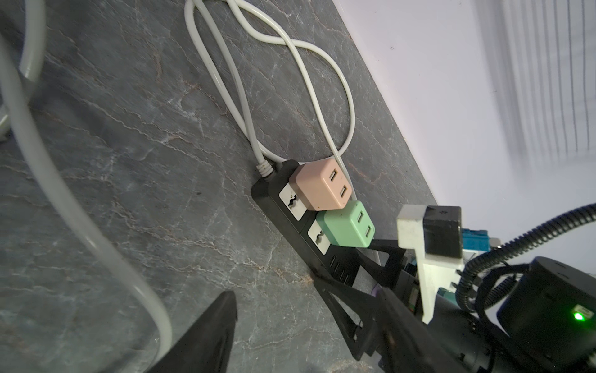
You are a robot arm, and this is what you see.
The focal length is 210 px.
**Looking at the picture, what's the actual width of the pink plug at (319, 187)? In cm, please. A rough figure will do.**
~5 centimetres

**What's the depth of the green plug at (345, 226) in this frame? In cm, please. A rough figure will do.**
~20 centimetres

